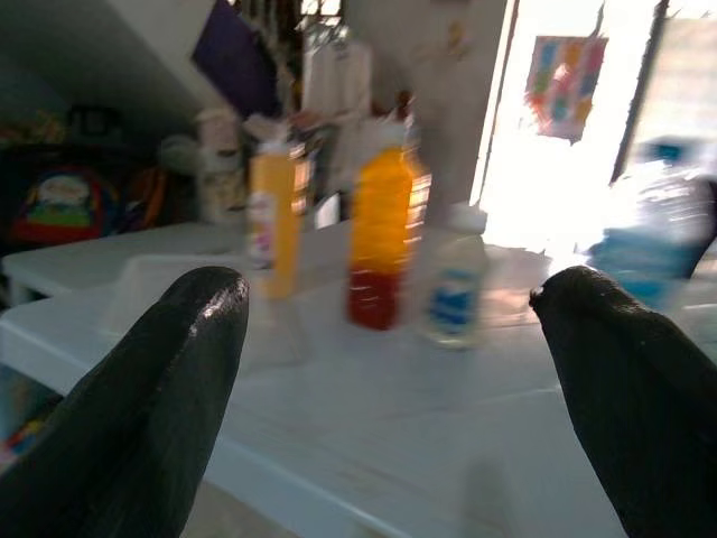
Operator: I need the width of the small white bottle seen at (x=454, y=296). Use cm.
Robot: 4.4
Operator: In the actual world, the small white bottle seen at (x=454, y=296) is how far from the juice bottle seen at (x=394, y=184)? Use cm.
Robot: 11.6
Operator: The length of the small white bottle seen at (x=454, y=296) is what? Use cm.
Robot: 12.9
